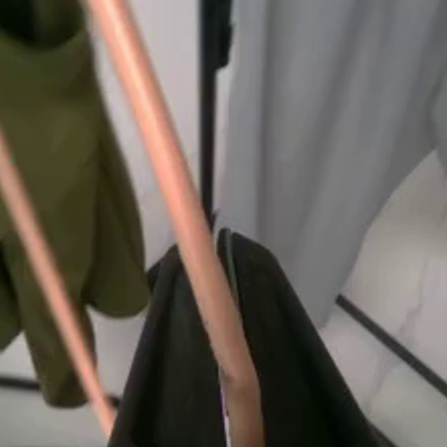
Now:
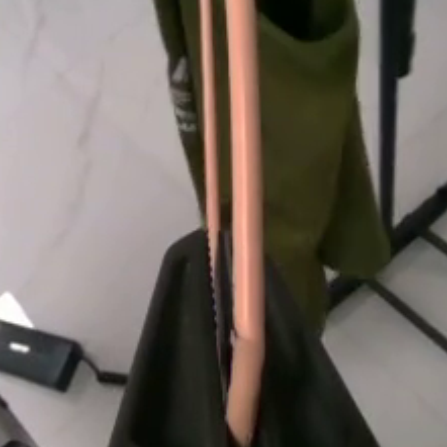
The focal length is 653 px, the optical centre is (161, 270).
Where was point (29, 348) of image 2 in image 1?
out of view
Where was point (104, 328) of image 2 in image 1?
out of view
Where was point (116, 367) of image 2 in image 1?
out of view
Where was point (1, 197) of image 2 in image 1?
out of view
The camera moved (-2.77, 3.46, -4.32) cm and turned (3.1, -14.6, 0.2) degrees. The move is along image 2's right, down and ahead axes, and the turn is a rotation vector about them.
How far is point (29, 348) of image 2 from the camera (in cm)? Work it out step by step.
Match in image 1: out of view, so can't triangulate
Depth by eye ≈ 128.7 cm
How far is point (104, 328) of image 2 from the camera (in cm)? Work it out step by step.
Match in image 1: out of view, so can't triangulate
Depth by eye ≈ 130.1 cm
